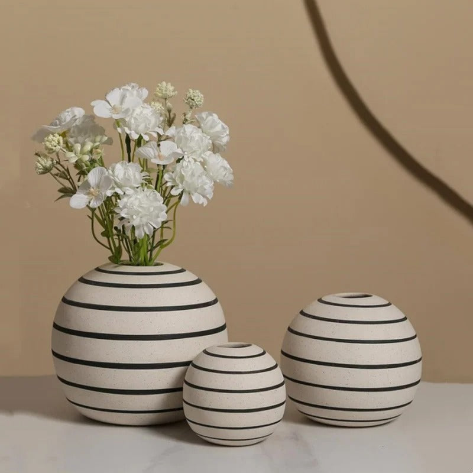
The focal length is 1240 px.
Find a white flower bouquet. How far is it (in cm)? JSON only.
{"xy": [139, 169], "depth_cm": 115.6}
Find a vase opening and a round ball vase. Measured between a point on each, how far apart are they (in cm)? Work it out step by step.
Vase opening: pixel (353, 295), depth ≈ 121.9 cm
Round ball vase: pixel (133, 341), depth ≈ 115.7 cm
Gap in the image plane ≈ 21.5 cm
Depth gap = 121.9 - 115.7 = 6.2 cm
Total distance = √(gap in the image plane² + depth gap²) = √(21.5² + 6.2²) = 22.4 cm
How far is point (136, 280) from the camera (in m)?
1.183
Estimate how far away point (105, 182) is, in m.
1.153
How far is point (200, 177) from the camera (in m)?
1.177
